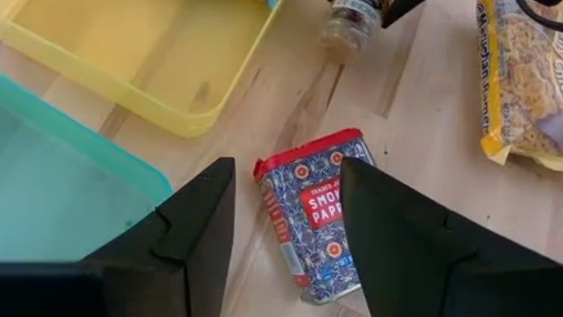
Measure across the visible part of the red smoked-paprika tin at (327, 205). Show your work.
Physical size ≈ 7.9 cm
Opposite edges: (305, 145), (357, 287)
Apparent size = sqrt((357 - 305)^2 + (287 - 145)^2) = 151 px
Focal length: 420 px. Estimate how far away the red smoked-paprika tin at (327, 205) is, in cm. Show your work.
Distance from the camera = focal length * physical size / apparent size = 420 * 7.9 / 151 = 22.0 cm
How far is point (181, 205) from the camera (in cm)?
7.7
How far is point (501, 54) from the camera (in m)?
0.297
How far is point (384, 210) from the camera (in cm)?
7.9
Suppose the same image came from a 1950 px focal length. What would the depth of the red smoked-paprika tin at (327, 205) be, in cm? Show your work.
Distance from the camera = focal length * physical size / apparent size = 1950 * 7.9 / 151 = 102.0 cm
